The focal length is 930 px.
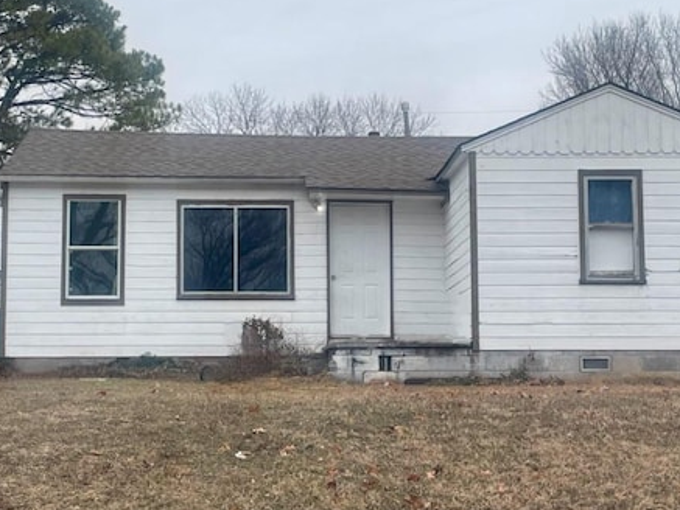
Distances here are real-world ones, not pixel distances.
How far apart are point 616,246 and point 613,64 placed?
2841 cm

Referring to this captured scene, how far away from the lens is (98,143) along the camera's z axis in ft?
50.8

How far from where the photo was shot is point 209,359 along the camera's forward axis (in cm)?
1386

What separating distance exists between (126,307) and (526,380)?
594 centimetres

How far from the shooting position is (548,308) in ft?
40.7

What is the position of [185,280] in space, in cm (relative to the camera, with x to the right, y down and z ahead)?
(-231, 39, 1402)

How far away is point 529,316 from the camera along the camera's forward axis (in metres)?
12.4

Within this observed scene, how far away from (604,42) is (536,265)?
2947 cm

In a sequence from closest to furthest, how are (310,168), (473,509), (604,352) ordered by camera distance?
(473,509), (604,352), (310,168)

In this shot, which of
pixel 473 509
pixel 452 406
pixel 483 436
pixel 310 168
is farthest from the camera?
pixel 310 168

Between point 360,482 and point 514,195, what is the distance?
693 centimetres

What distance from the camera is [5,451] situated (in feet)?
24.5

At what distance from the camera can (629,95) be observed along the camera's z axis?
41.6ft

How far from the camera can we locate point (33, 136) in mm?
15733

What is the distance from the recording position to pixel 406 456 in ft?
23.2

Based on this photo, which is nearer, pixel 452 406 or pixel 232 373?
pixel 452 406

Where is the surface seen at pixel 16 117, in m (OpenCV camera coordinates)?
(-9.03, -3.84, 26.37)

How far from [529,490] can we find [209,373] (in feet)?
26.1

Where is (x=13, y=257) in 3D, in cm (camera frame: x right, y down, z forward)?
(-483, 4, 1393)

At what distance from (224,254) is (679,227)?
6.55m

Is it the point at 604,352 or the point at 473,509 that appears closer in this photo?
the point at 473,509

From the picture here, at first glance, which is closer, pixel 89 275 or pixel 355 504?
pixel 355 504

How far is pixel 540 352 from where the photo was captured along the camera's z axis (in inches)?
486
